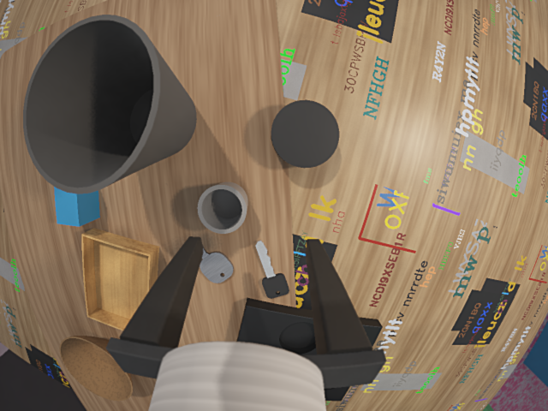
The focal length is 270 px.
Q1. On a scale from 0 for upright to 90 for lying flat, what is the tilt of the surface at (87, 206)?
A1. 0 degrees

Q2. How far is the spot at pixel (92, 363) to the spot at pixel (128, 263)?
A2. 15.8 centimeters

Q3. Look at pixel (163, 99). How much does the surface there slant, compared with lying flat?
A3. 84 degrees

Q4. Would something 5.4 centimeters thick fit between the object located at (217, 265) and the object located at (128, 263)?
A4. nope

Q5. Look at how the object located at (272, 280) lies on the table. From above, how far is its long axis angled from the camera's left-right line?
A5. 72 degrees

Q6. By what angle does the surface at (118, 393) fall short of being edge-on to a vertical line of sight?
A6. 30 degrees

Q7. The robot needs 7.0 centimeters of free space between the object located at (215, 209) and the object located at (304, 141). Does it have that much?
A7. nope

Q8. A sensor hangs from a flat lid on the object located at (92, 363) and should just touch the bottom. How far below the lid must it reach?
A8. 3.5 centimeters

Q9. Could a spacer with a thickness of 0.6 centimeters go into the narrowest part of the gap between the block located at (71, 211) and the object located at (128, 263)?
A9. yep

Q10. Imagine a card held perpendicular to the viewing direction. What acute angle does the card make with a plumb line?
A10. 79 degrees

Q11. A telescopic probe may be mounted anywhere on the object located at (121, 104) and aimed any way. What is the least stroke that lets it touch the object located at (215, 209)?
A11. 3.5 centimeters

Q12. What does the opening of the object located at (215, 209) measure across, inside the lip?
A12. 2.9 centimeters

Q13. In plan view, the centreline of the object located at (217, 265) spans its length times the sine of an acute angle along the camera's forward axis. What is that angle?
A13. 52 degrees

